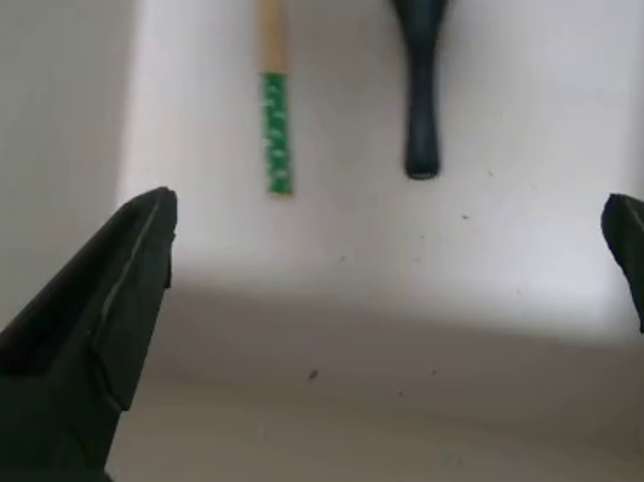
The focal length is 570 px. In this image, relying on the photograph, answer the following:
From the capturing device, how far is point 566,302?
13.26 inches

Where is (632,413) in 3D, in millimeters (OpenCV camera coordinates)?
(188, 105, 334)

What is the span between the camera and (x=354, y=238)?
1.157 ft

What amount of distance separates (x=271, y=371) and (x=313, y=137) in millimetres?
150

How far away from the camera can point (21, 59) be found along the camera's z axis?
259 mm

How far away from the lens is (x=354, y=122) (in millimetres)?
348

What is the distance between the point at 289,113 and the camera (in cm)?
35.2

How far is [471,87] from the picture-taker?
1.103 ft

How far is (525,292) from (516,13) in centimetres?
16.9

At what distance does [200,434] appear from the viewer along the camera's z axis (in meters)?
0.300

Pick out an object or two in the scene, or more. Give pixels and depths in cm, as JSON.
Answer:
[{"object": "spoon", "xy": [419, 52], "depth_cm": 32.4}]

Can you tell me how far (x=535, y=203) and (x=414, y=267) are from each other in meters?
0.083

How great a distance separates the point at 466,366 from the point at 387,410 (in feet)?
0.186

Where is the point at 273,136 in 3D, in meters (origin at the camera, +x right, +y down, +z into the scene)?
(-0.030, -0.065, 0.350)

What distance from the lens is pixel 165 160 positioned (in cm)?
36.1
